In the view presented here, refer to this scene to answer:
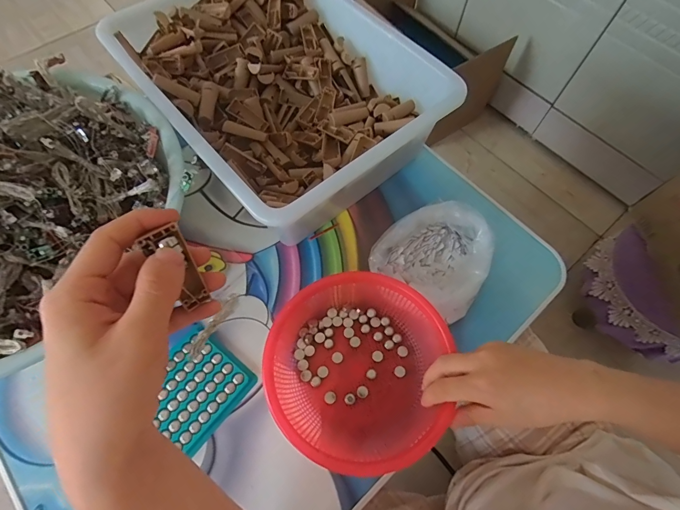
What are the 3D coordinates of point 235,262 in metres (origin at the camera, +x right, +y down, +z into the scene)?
(-0.124, 0.009, 0.431)

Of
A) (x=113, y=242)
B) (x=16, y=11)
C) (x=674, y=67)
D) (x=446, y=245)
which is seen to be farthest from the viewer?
(x=16, y=11)

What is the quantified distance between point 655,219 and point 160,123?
0.85 meters

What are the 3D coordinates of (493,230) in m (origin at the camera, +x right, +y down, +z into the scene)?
(0.198, -0.032, 0.469)

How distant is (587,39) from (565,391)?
3.107 feet

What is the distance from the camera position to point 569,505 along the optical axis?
1.097ft

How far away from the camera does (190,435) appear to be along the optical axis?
34.8 centimetres

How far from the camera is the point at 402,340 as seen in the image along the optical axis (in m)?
0.40

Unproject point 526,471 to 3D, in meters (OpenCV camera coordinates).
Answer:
(0.204, 0.238, 0.398)

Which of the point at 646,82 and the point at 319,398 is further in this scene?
the point at 646,82

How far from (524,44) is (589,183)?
0.44 meters

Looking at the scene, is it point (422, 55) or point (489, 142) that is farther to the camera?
point (489, 142)

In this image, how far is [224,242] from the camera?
0.44 m

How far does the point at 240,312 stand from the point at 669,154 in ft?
3.47

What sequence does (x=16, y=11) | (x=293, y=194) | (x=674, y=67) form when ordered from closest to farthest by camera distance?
(x=293, y=194), (x=674, y=67), (x=16, y=11)

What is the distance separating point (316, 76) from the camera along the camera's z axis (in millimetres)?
462

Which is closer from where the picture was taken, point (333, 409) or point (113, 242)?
point (113, 242)

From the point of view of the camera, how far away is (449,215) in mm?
433

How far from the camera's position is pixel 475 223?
16.83 inches

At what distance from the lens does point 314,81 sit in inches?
18.67

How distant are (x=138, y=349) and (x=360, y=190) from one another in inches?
13.87

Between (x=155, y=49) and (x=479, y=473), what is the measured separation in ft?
2.09

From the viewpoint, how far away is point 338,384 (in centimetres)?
37.3
